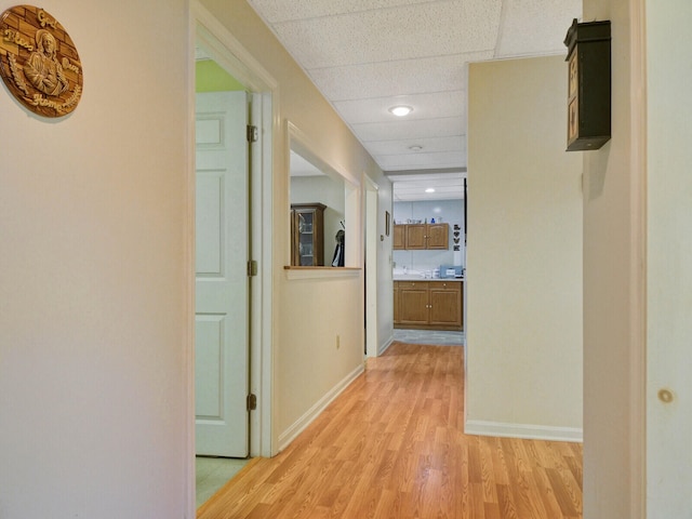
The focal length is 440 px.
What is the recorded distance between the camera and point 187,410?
5.37ft

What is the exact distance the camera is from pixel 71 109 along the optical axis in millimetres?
1114

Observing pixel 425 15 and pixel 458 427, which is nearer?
pixel 425 15

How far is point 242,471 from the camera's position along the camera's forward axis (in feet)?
7.44

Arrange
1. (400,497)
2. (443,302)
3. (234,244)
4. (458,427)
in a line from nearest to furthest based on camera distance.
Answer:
1. (400,497)
2. (234,244)
3. (458,427)
4. (443,302)

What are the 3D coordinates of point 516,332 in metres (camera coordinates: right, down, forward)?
(1.06, 0.46, 2.76)

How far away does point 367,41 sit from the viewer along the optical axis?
2.50m

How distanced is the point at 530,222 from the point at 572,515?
1.58m

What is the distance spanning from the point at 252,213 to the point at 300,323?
0.84 metres

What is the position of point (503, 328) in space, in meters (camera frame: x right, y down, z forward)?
(0.99, 0.43, 2.78)

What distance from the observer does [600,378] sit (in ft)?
3.67

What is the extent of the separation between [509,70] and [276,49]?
1447 mm

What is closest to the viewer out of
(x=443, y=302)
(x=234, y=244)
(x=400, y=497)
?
(x=400, y=497)

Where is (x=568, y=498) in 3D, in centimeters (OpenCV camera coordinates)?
(100, 108, 199)

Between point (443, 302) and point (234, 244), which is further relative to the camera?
point (443, 302)

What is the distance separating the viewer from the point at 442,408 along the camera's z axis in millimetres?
3367

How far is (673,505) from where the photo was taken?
0.79 m

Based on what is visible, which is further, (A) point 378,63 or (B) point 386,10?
(A) point 378,63

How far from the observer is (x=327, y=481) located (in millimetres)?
2164

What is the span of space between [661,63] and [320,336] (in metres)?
2.79

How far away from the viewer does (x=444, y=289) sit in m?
7.39

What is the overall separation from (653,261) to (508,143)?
2149 mm

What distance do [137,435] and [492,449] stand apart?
6.60 ft
